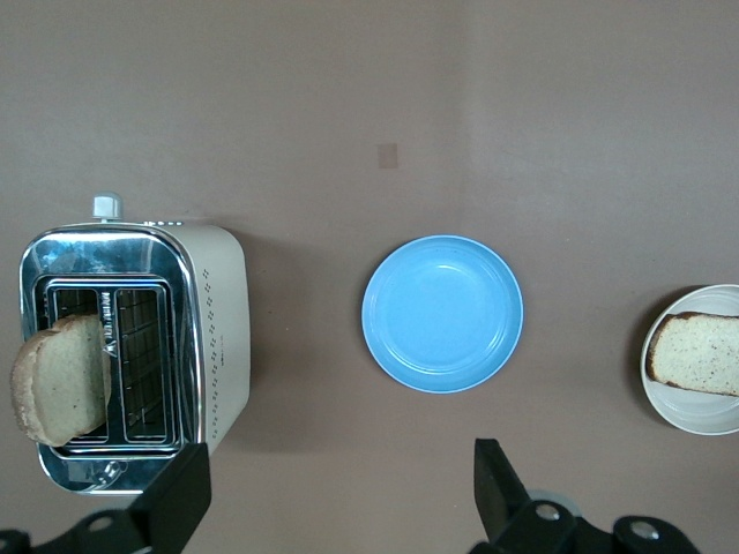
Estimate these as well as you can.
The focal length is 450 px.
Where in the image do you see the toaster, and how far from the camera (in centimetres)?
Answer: (214,335), 43 centimeters
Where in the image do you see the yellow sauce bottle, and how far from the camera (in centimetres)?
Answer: I can't answer that: there isn't a yellow sauce bottle in the photo.
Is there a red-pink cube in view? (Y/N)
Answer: N
